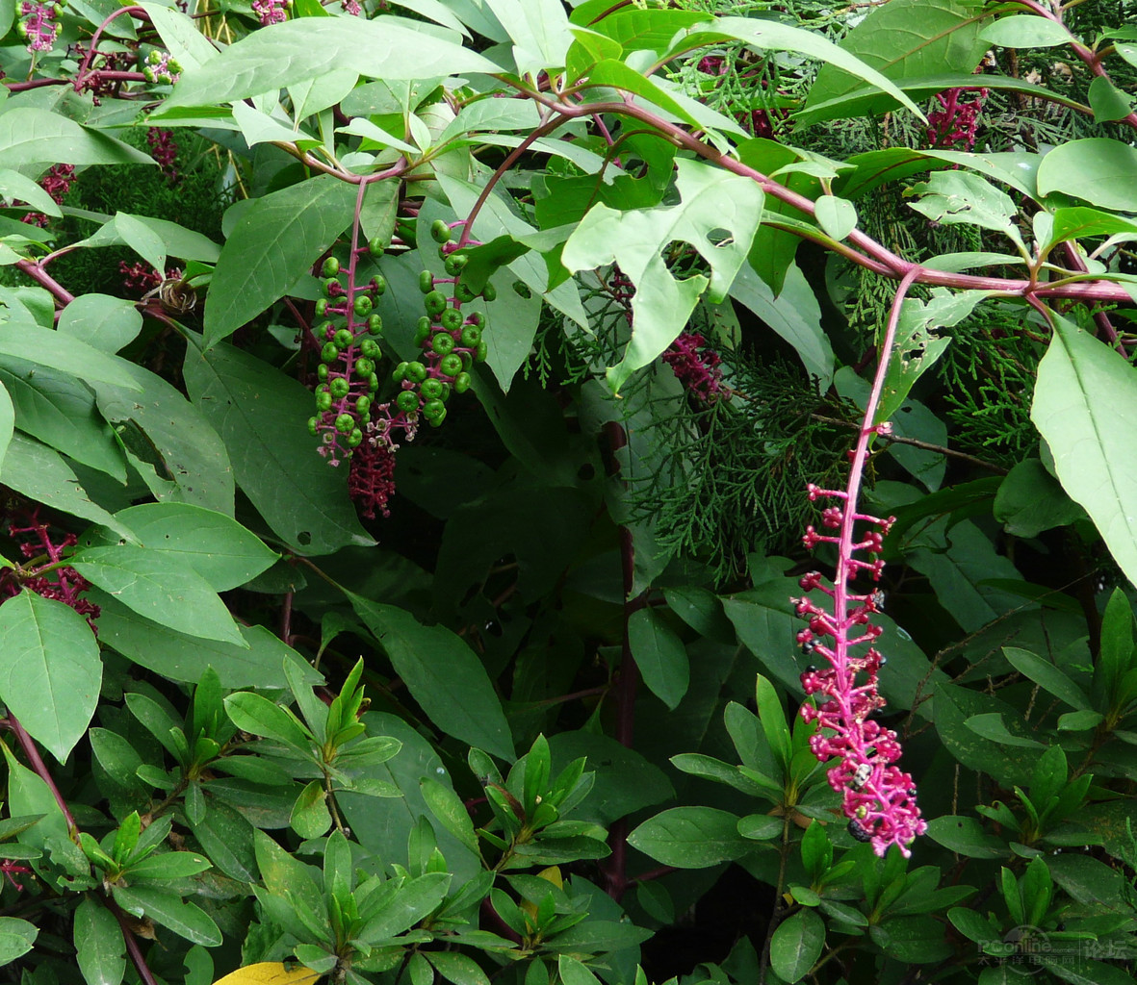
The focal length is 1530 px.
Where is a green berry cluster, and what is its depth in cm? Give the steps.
Position in the image: (347, 356)
Edges: (338, 463), (358, 249)
Apparent size = sqrt((358 - 338)**2 + (463 - 249)**2) = 215 px
True size ~ 8.0 cm
Depth = focal length * true size / apparent size = 1530 * 8.0 / 215 = 56.9 cm
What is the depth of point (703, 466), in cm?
64.6
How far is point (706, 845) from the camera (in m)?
0.545
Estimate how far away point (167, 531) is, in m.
0.547
